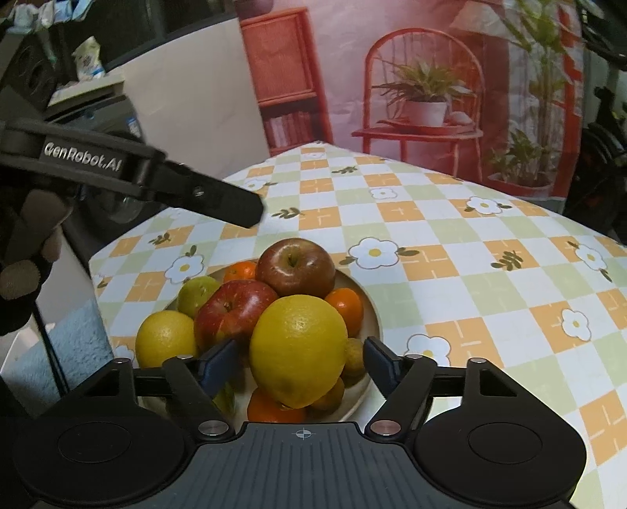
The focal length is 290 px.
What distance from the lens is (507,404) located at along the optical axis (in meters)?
0.055

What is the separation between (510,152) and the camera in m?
0.791

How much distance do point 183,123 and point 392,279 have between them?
1.242m

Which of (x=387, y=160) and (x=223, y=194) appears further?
(x=387, y=160)

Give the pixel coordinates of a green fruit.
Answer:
[195,289]

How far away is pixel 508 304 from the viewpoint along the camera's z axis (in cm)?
22.2

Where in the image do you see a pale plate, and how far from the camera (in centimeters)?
[369,310], 21.9 centimeters

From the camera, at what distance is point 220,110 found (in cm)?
107.9

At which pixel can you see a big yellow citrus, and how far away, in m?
[297,348], 0.128 m

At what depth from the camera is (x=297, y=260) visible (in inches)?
9.10

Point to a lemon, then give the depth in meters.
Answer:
(164, 336), 0.189 meters

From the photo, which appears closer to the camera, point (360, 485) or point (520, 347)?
point (360, 485)

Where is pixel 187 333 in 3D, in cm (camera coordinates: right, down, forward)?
(-8.2, 4.3, 20.0)

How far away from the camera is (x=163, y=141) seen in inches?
46.09

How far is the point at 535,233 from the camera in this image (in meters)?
0.290

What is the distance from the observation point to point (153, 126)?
111.5cm

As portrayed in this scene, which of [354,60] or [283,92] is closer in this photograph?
[354,60]

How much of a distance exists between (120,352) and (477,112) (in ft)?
3.602

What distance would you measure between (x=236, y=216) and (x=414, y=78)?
0.877m

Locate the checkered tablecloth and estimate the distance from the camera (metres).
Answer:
(470,282), 0.254 metres

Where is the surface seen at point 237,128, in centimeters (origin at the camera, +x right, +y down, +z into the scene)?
(-26.9, -62.5, 112.7)

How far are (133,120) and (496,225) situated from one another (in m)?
1.420

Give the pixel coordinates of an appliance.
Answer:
[109, 129]
